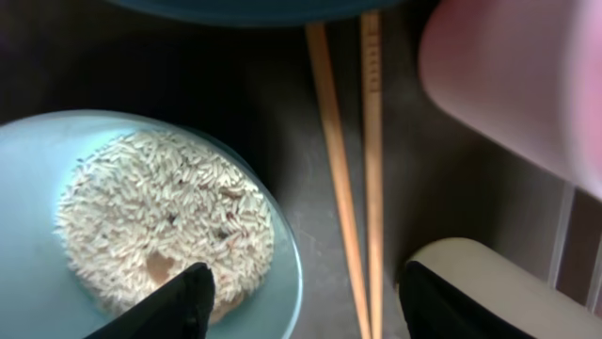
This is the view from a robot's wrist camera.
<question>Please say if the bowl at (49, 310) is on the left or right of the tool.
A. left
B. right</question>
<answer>A. left</answer>
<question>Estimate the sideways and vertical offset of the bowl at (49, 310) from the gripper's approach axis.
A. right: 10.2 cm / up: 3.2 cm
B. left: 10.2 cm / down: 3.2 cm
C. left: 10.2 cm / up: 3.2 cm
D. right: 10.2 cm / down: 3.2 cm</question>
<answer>B. left: 10.2 cm / down: 3.2 cm</answer>
